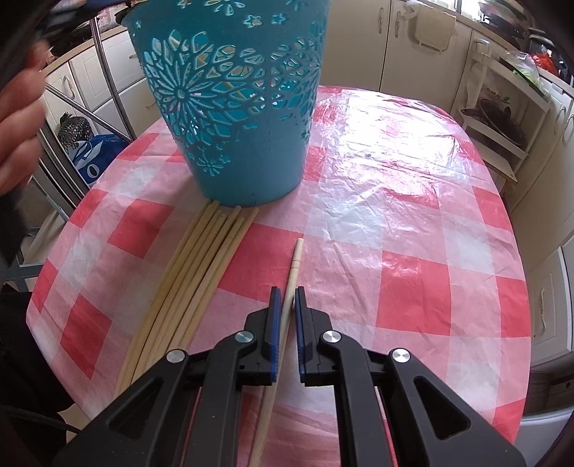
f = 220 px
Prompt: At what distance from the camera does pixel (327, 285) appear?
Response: Approx. 13.2 cm.

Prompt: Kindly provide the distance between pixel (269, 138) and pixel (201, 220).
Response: Approx. 8.3 cm.

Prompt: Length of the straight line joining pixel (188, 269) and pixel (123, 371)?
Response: Approx. 8.9 cm.

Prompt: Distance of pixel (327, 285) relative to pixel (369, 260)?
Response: Approx. 3.4 cm.

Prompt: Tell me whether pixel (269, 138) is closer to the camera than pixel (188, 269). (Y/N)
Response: Y.

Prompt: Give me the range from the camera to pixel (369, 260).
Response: Approx. 14.0 cm.

